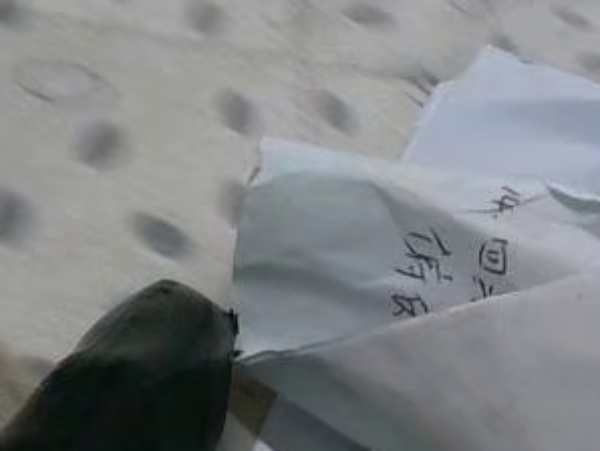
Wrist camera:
Query: Okay, the crumpled paper @ column 552, row 365 versus the point at column 248, row 393: which one's closer to the camera?
Result: crumpled paper @ column 552, row 365
Query: Tell me the distance from the viewpoint to the point at column 301, row 212. In inches, please. Roughly is fine. Leave out the unit.
Result: 4
Query: Quick one: the point at column 59, row 190 or the point at column 85, row 357, which is farther out from the camera?
Result: point at column 59, row 190
Query: Quick one: depth of the point at column 296, row 415? In inches, please. Roughly is fine. Leave out the unit.
Result: 4
